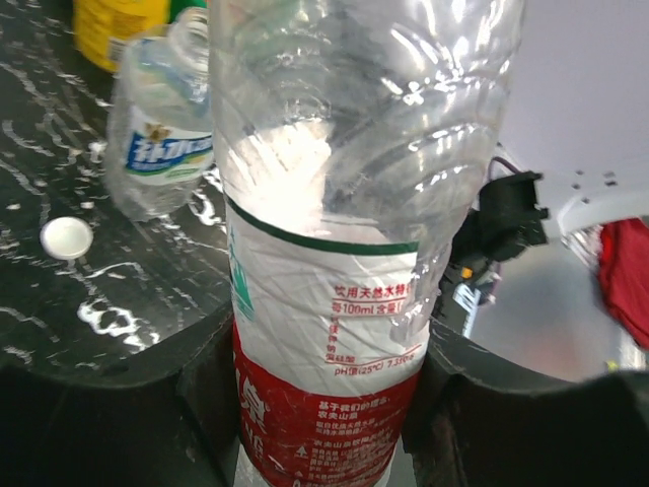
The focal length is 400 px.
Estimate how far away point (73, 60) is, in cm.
35.9
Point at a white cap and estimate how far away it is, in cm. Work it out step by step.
Position in the image: (67, 237)
Endpoints: (66, 217), (66, 260)
Apparent size = 260 - 217 = 43 px
Actual size ≈ 3.3 cm
Distance = focal length · actual size / apparent size = 400 · 3.3 / 43 = 30.7 cm
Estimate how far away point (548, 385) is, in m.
0.061
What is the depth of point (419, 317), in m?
0.080
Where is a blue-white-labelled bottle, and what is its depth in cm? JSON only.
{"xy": [162, 132], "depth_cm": 23.1}
